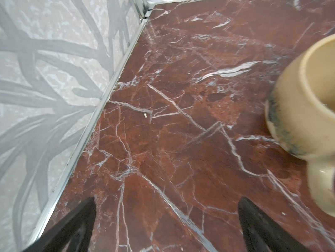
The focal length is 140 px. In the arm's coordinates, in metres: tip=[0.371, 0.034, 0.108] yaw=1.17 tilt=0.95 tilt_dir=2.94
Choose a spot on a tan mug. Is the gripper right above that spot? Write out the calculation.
Tan mug: pixel (324, 113)
Spot straight below the gripper: (187, 203)
Error right in the image ≈ 0.113 m
Error up in the image ≈ 0.054 m
Image right, in the arm's axes = (cos(yaw), sin(yaw)) = (cos(1.17), sin(1.17)) = (0.390, 0.921)
Image up, in the arm's axes = (-sin(yaw), cos(yaw)) = (-0.921, 0.390)
Move = error right · image right + error up · image up = 0.113 · (0.390, 0.921) + 0.054 · (-0.921, 0.390) = (-0.006, 0.125) m
Goal = tip + move = (0.371, 0.034) + (-0.006, 0.125) = (0.365, 0.159) m
Length of the move = √((-0.006)² + 0.125²) = 0.125 m
Lined up (within 0.02 m)? 0.125 ≥ 0.02, so no
